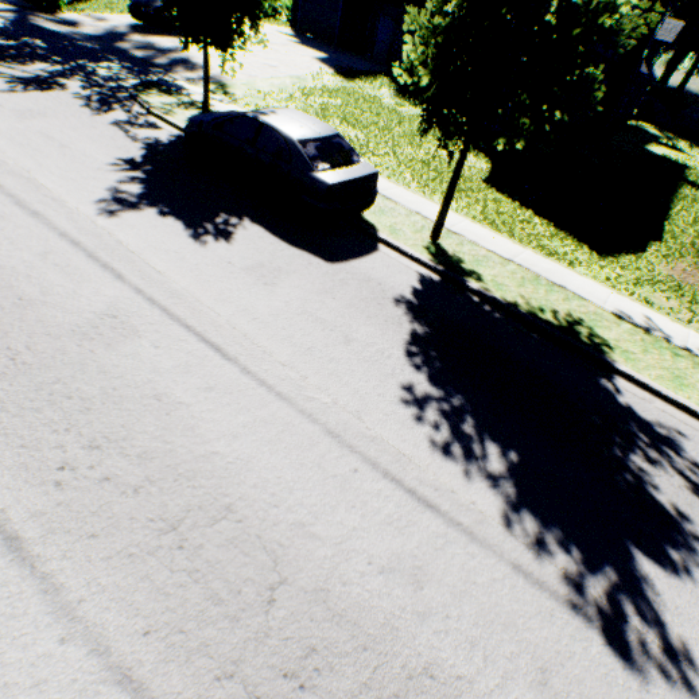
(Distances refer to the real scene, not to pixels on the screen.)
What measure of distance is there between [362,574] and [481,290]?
608cm

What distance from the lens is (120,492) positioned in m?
4.14

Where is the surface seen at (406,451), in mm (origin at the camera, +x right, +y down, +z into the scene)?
(696, 1221, 5110)

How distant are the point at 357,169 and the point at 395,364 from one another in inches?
188

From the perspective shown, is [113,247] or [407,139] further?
[407,139]

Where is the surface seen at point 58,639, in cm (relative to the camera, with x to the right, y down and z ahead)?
(-207, 208, 326)

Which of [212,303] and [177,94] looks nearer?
[212,303]

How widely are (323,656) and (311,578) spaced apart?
1.95ft

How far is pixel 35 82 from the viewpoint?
12.4m

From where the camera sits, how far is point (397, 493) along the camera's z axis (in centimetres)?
466

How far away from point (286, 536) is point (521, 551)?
2438 mm

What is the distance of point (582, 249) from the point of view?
456 inches

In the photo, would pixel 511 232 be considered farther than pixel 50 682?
Yes

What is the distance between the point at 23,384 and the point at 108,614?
2724 millimetres

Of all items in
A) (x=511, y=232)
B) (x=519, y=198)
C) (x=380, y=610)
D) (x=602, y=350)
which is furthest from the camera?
(x=519, y=198)

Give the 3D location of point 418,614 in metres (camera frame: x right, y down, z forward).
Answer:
(0.62, 2.33, 3.77)

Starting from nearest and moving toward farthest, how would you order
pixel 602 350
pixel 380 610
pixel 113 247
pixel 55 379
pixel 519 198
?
pixel 380 610 → pixel 55 379 → pixel 113 247 → pixel 602 350 → pixel 519 198

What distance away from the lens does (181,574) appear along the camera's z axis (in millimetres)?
3705

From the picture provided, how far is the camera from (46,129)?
33.2 feet

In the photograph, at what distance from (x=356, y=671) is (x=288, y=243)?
695 centimetres

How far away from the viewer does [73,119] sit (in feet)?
36.0

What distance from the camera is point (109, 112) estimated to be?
39.1ft

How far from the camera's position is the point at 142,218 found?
8003mm
